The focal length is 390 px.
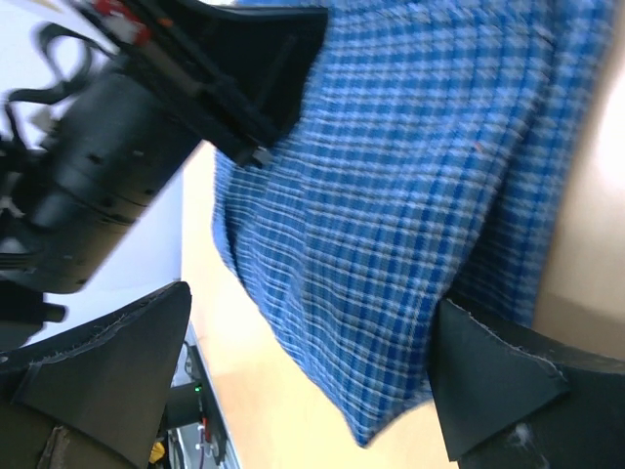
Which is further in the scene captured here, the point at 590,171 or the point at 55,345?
the point at 590,171

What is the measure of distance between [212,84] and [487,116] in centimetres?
11.1

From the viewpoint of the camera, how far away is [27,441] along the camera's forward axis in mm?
65

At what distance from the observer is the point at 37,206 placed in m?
0.16

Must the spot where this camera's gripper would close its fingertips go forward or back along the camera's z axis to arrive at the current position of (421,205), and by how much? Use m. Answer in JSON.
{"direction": "back", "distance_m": 0.025}

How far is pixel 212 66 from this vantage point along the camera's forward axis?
16.1 centimetres

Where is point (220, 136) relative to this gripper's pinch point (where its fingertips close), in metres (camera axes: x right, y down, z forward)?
(-0.038, -0.065, 0.027)

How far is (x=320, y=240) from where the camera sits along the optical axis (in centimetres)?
15.4

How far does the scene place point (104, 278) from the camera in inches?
29.69

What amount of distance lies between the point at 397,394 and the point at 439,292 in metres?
0.04

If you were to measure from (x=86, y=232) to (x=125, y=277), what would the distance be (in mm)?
668

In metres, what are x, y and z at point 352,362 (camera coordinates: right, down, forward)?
(0.014, 0.046, 0.141)

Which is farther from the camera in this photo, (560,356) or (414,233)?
(414,233)

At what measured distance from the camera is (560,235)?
0.13 meters

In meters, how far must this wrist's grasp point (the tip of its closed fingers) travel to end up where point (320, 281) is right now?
0.009

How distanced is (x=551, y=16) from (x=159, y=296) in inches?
5.72

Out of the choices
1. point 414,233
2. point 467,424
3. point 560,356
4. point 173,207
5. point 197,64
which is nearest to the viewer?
point 560,356

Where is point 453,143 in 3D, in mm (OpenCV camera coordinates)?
(45, -30, 123)

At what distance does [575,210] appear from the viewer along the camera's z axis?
121 millimetres

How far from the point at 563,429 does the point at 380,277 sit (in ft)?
0.25

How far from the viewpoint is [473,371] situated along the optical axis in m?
0.09

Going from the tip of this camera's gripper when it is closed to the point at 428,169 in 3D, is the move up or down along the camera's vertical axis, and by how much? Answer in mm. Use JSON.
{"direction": "up", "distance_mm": 41}

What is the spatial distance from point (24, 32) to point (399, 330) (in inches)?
26.44

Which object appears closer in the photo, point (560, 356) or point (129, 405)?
point (560, 356)

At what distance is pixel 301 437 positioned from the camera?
1.039ft

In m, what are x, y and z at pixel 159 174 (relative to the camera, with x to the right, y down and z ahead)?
(-0.072, -0.029, 0.180)

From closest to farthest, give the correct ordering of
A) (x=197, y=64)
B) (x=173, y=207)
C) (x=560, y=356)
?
(x=560, y=356), (x=197, y=64), (x=173, y=207)
